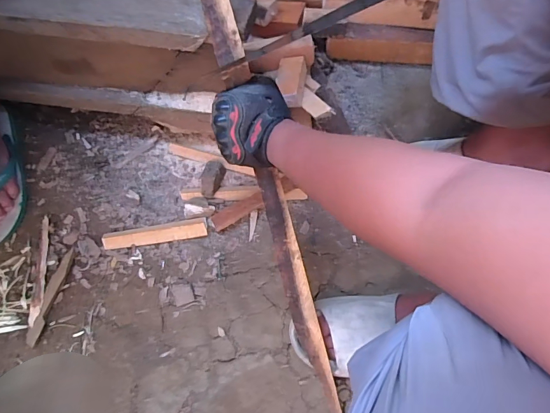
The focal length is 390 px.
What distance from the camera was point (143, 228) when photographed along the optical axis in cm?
68.0

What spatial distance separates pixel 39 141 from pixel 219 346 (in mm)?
501

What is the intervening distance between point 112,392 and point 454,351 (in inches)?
23.44

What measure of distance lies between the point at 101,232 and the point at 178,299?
0.183m

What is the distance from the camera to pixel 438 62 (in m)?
0.600

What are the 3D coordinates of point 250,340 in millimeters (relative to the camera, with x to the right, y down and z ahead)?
(-40, 220, 641)

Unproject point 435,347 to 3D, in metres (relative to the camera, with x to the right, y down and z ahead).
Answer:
(0.092, 0.081, 0.224)

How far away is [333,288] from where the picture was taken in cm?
65.9

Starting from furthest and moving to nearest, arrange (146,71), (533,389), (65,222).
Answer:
(65,222)
(146,71)
(533,389)

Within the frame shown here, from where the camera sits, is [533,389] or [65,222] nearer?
[533,389]

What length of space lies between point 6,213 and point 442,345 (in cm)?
71.1

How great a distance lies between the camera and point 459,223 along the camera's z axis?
0.759ft

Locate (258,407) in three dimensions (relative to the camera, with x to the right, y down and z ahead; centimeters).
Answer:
(-2.7, 31.9, 61.8)

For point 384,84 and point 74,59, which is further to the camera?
point 384,84

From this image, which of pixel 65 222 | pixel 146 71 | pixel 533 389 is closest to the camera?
pixel 533 389

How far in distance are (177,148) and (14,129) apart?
305 mm

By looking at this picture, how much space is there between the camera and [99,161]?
72.0cm

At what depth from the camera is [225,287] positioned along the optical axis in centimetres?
66.4

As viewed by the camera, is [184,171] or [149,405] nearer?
[149,405]

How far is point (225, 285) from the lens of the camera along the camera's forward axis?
0.665m

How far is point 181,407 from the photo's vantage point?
2.041 feet

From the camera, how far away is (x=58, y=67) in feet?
2.096
